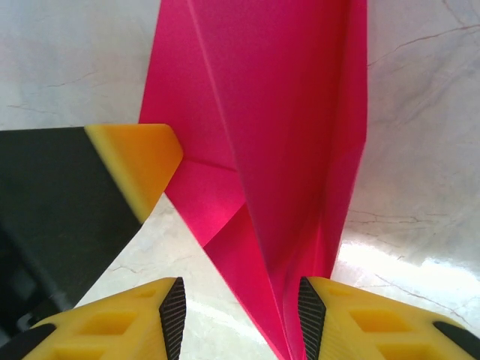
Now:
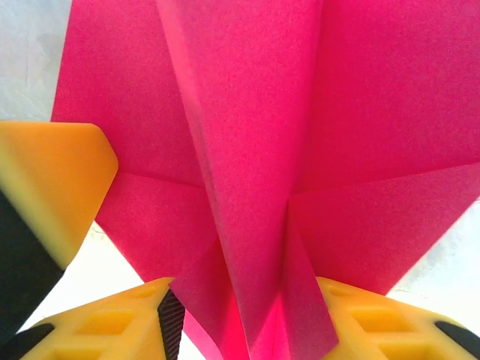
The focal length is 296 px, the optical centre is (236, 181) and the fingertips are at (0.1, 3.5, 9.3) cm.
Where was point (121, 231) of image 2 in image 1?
[185, 206]
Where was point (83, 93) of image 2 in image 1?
[160, 101]
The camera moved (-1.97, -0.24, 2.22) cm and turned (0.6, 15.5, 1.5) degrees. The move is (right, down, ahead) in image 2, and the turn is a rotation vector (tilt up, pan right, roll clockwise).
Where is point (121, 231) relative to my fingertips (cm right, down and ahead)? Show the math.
Same point in image 1: (185, 206)
Lens distortion: small
Without the rotation = (185, 206) rotated by (-0.6, -15.5, -1.5) degrees = (97, 214)
Shift in x = 97 − 121 = -24 px
Pixels from centre = 97 − 236 = -139 px
Depth = (focal length × move right − pixels from centre × move ahead) / shift = (296 × (-1.97) − (-139) × 2.22) / (-24) = (-583.12 − (-308.58)) / (-24) = -274.54 / (-24) = 11.4 cm
Right of the camera = (x − centre x) × depth / focal length = (121 − 236) × 11.4 / 296 = -4.4 cm
Down from the camera = (y − centre y) × depth / focal length = (231 − 181) × 11.4 / 296 = 1.9 cm
Offset = (right, down, depth) − fingertips = (-4.4, 1.9, 11.4) − (0.1, 3.5, 9.3) = (-4.5, -1.6, 2.1) cm
Between the fingers? no
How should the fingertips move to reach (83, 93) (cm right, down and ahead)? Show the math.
Same point in image 1: (160, 101)
Lens distortion: small
Without the rotation = (160, 101) rotated by (-0.6, -15.5, -1.5) degrees = (64, 98)
Shift in x = 64 − 83 = -19 px
Pixels from centre = 64 − 236 = -172 px
Depth = (focal length × move right − pixels from centre × move ahead) / shift = (296 × (-1.97) − (-172) × 2.22) / (-19) = (-583.12 − (-381.84)) / (-19) = -201.28 / (-19) = 10.6 cm
Right of the camera = (x − centre x) × depth / focal length = (83 − 236) × 10.6 / 296 = -5.5 cm
Down from the camera = (y − centre y) × depth / focal length = (93 − 181) × 10.6 / 296 = -3.2 cm
Offset = (right, down, depth) − fingertips = (-5.5, -3.2, 10.6) − (0.1, 3.5, 9.3) = (-5.6, -6.7, 1.3) cm
Between the fingers? no
